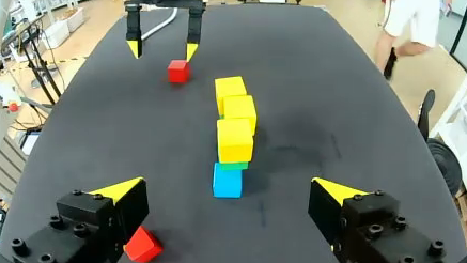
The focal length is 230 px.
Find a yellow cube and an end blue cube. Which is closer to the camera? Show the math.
Yellow cube: pixel (235, 139), depth: about 19.3 cm
End blue cube: pixel (226, 180), depth: about 22.9 cm
Comparison: 19.3 < 22.9
Closer: yellow cube
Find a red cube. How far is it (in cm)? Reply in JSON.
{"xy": [142, 248], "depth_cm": 16.7}
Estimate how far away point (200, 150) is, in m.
0.29
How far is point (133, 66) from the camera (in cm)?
43.1
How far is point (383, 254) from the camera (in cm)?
4.1
